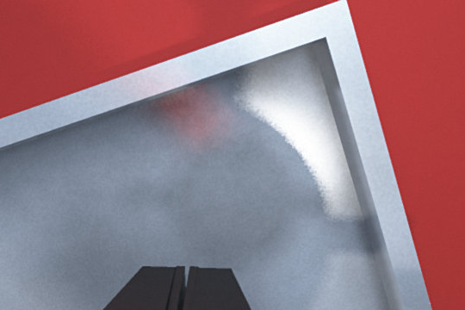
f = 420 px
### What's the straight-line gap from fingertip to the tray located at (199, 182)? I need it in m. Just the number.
0.040

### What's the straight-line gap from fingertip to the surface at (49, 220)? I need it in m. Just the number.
0.062

